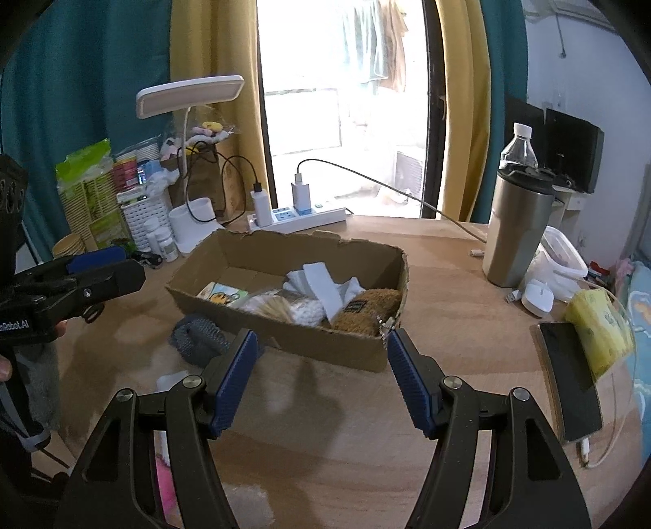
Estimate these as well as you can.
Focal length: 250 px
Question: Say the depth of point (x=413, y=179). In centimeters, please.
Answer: 169.3

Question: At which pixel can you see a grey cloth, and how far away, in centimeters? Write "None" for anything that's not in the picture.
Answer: (x=199, y=335), 23.3 cm

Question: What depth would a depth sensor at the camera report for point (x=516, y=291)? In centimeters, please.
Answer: 27.0

